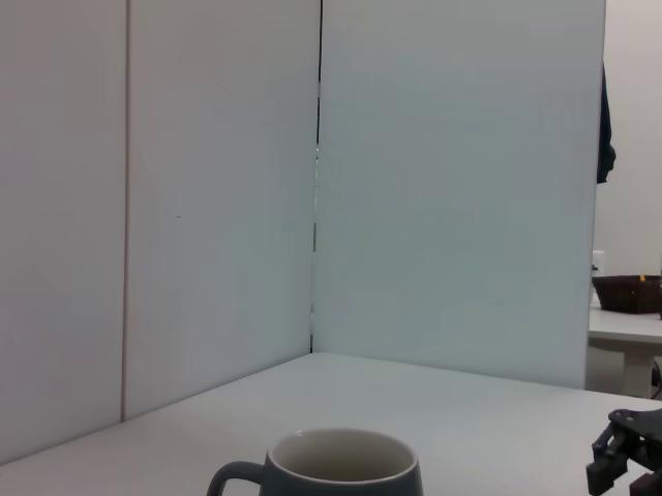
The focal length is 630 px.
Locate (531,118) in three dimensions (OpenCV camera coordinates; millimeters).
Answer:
(276, -177, 848)

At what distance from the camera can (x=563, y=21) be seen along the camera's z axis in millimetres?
824

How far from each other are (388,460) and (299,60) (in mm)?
701

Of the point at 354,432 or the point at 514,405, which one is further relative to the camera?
the point at 514,405

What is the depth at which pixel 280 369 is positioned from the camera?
89.8 cm

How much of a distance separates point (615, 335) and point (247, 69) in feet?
4.20

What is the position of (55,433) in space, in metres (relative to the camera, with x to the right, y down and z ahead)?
(-0.242, 0.165, 0.574)

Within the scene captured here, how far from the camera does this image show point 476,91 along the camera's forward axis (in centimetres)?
87.9

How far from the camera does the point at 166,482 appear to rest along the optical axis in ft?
1.67

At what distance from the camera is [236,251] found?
0.81 metres

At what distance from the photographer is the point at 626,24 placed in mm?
2567

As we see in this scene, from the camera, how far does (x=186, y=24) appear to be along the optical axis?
27.54 inches

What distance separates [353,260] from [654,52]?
218.3 cm

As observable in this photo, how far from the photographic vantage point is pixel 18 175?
20.64 inches

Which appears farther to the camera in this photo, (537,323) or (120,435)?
(537,323)

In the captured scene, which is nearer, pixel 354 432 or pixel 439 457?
pixel 354 432

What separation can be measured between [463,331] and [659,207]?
6.701ft

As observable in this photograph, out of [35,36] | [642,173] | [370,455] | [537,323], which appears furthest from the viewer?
[642,173]

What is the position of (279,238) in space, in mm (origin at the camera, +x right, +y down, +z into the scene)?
(-63, -18, 900)

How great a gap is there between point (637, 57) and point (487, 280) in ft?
7.03

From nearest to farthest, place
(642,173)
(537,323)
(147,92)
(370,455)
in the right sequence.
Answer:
(370,455) → (147,92) → (537,323) → (642,173)

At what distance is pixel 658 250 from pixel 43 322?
2547mm

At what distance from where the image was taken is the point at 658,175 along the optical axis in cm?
256.4
